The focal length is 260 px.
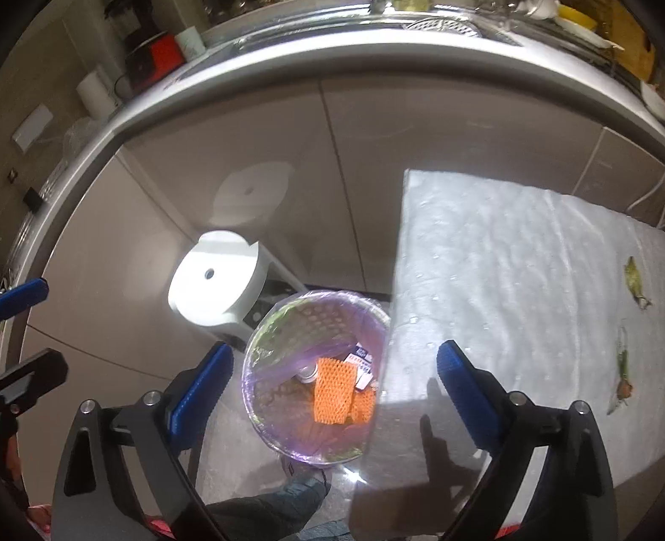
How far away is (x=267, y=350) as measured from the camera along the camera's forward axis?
0.40m

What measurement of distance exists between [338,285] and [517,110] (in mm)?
739

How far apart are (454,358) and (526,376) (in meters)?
0.15

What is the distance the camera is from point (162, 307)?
2.123 feet

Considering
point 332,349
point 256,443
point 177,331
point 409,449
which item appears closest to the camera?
point 409,449

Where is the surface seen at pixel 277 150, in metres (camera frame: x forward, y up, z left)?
(0.425, 0.213, 0.099)

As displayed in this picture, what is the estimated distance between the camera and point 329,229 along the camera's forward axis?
61.2cm

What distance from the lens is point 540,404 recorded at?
14.8 centimetres

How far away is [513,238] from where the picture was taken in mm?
229

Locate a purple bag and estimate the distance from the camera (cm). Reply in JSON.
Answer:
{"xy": [288, 340], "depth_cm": 43.1}

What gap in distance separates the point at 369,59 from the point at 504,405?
0.36 m

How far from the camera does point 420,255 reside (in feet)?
0.80

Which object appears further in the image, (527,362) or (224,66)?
(224,66)

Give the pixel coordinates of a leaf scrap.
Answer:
(637, 280)

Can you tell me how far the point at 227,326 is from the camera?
1.954 feet

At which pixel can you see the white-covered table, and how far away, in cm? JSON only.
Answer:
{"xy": [505, 289], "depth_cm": 20.6}

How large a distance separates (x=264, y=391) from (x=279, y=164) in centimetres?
40.1

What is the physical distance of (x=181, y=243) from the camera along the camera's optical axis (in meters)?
0.70

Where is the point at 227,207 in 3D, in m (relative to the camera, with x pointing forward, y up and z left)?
(0.612, 0.160, 0.266)

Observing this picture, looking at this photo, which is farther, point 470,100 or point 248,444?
point 248,444
